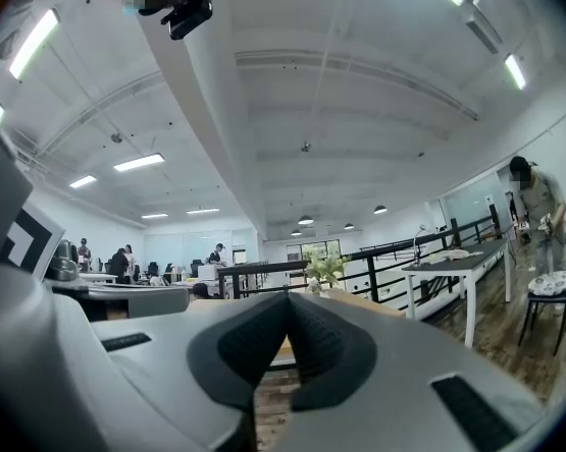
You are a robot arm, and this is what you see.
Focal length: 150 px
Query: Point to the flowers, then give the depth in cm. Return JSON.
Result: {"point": [323, 268], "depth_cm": 73}
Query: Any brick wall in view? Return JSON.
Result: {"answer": false}
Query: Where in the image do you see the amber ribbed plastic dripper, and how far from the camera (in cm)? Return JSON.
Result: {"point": null, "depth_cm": null}
